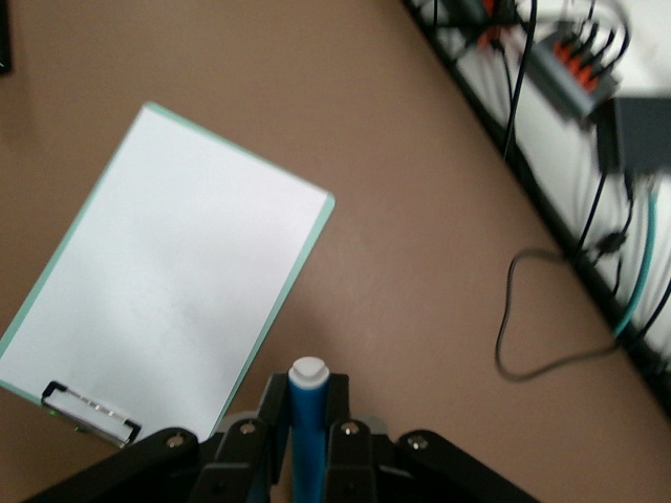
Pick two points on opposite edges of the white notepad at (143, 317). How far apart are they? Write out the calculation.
Real span ≈ 30.1 cm
Edge pixels: (88, 422), (235, 146)
Span in the image = √((235 - 88)² + (422 - 146)²) = 313 px
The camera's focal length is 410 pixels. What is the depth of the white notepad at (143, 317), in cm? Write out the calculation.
Depth = focal length · real span / span in the image = 410 · 30.1 / 313 = 39.4 cm
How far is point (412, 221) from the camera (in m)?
0.419
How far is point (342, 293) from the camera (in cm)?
40.7
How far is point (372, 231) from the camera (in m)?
0.416
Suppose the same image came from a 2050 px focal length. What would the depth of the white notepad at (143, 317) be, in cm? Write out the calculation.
Depth = focal length · real span / span in the image = 2050 · 30.1 / 313 = 197.1 cm
